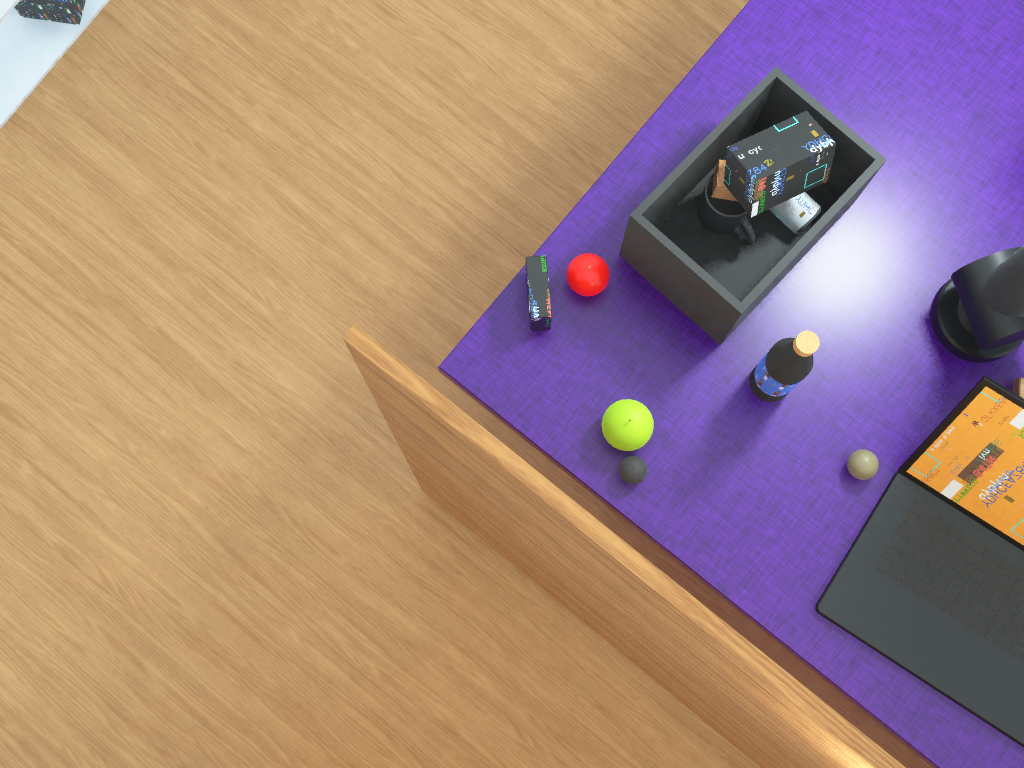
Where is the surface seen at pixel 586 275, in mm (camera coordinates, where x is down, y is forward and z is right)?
(-155, 1763, 106)

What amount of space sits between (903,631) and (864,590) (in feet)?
0.246

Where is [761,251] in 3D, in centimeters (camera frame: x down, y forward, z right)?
(-19.6, 182.7, 36.9)

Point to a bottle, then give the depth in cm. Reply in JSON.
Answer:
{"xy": [784, 366], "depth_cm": 162.6}

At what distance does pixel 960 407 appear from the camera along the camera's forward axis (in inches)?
64.41

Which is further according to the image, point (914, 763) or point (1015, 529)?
point (914, 763)

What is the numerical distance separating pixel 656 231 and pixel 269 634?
4.150 ft

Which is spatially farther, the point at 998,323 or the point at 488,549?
the point at 488,549

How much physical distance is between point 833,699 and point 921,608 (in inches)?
31.40

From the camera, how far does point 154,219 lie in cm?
264.9

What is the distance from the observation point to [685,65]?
2729 mm

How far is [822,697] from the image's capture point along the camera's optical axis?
2.438 metres

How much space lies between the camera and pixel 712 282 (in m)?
1.642

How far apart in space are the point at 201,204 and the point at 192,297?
8.19 inches

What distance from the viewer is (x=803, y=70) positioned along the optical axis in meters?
1.893

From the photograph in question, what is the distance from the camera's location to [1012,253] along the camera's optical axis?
1673mm

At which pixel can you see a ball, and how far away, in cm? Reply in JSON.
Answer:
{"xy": [633, 470], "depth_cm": 171.9}

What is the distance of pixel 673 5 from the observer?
276.0 centimetres
